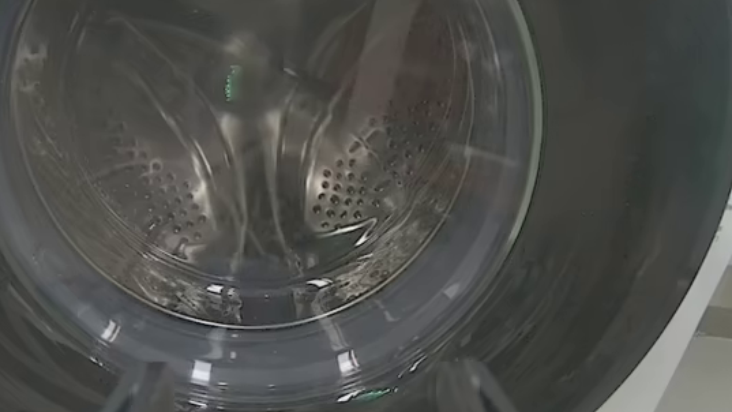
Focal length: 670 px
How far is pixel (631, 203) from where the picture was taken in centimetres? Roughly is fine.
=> Close to 36 centimetres.
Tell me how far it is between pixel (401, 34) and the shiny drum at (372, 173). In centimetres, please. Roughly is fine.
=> It comes to 8 centimetres.
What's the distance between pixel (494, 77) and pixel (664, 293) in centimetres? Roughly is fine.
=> Approximately 15 centimetres.
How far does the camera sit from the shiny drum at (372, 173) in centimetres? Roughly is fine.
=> 40 centimetres from the camera.
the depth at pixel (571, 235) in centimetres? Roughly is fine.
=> 37 centimetres or so.
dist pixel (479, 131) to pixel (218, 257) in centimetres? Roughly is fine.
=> roughly 17 centimetres
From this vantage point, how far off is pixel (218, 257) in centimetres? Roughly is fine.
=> It's about 41 centimetres away.
